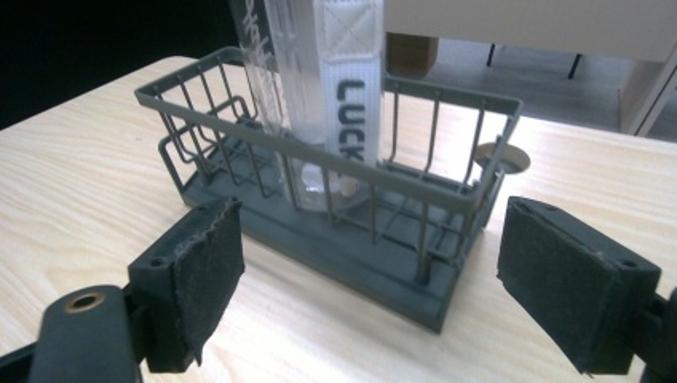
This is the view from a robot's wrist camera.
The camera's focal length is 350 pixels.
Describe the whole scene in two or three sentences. A dark grey wire basket stands on a light wood-grain table, holding a clear container with a white strap that has dark lettering on it. Two dark gripper fingers reach in from the left and right edges of the photo. Behind the table there is a grey floor and some pale furniture, with a very dark area at the top left.
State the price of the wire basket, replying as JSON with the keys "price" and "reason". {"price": null, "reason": "The photo doesn't show what the basket cost."}
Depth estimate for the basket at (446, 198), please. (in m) Around 0.139 m
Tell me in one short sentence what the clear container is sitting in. The clear container is sitting in a dark grey wire basket.
